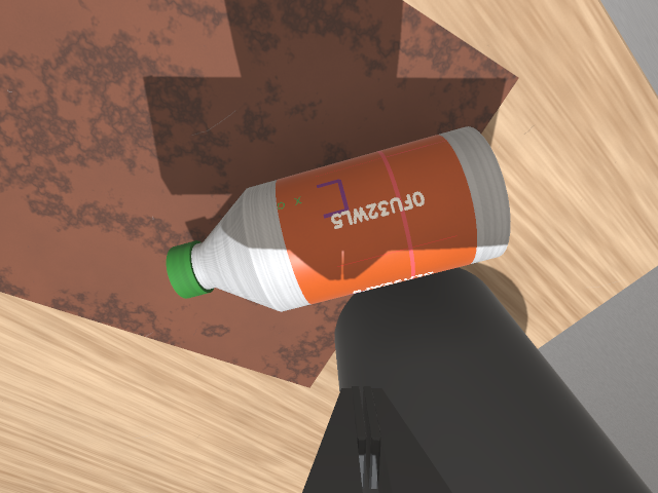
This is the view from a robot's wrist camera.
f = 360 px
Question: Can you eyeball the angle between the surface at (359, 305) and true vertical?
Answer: About 0 deg

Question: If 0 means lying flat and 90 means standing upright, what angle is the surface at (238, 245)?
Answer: About 47 deg

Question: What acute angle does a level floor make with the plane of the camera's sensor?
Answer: About 28 deg

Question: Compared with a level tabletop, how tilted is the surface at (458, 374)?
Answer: About 90 deg

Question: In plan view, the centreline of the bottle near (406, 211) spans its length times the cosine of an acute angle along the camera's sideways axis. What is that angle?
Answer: About 15 deg

